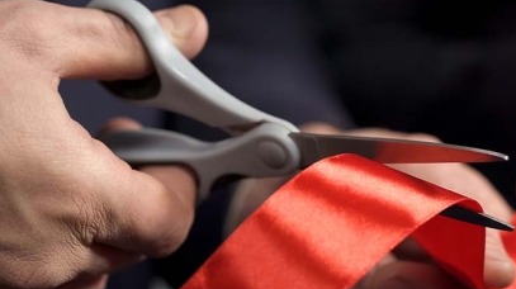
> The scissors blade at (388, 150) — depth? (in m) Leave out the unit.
0.461
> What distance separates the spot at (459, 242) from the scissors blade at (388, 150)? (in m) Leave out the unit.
0.050
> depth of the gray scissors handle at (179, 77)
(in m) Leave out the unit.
0.470
